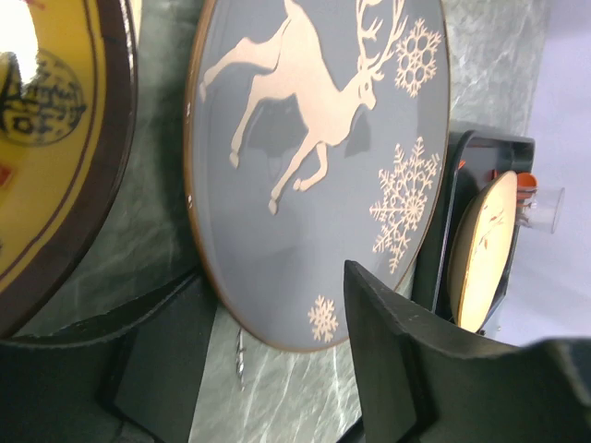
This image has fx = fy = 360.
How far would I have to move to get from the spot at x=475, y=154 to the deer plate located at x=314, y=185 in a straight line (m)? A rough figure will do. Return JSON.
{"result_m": 0.28}
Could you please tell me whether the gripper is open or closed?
It is open.
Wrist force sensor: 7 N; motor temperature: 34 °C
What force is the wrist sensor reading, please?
7 N
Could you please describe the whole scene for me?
A grey plate decorated with a pale deer and snowflakes sits near the gripper's dark fingers, above a grey surface. To the left is part of a yellow round item with a dark rim, and to the right is a black container with a pale round-edged object in it. A clear cup-like item lies near the right edge, by a pale lilac area.
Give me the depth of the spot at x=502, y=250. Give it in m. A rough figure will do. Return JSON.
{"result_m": 0.50}
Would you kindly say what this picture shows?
It shows a robot gripper's dark fingers by a grey plate with a deer and snowflake design, with a yellow round item and a black container nearby.
